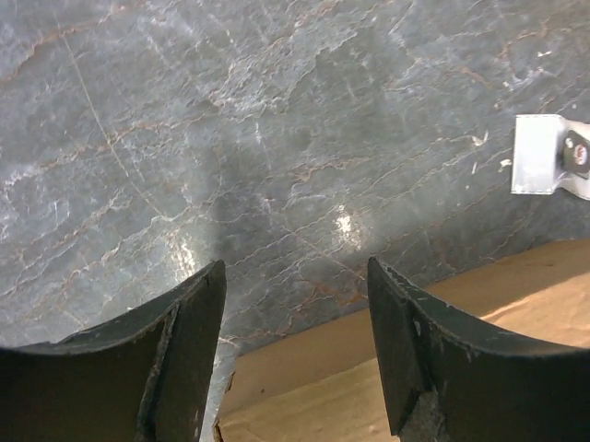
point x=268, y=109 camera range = 0.214 meters
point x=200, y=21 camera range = 0.205 meters
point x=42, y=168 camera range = 0.199 meters
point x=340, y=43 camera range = 0.217 meters
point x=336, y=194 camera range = 0.224 meters
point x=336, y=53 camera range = 0.217 meters
